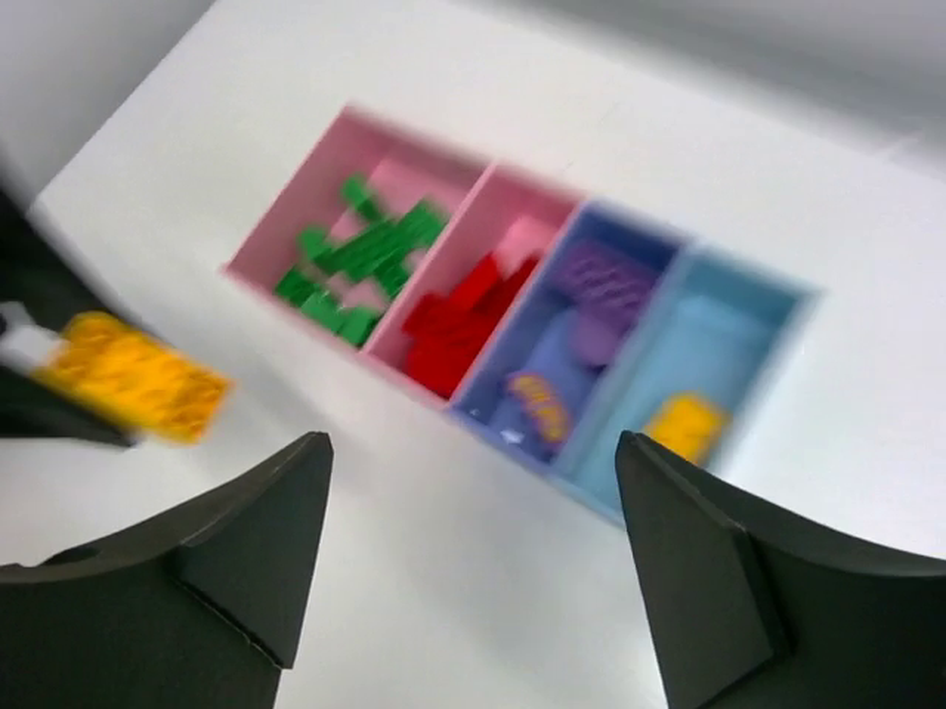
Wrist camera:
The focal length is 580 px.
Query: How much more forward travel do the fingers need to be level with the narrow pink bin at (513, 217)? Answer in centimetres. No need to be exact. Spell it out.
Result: thirty-one centimetres
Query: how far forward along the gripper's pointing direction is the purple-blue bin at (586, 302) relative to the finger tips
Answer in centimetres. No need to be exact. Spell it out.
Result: twenty centimetres
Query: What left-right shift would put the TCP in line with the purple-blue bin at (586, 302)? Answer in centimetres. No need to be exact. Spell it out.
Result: right: seven centimetres
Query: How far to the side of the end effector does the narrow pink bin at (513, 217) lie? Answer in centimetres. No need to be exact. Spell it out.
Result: right: three centimetres
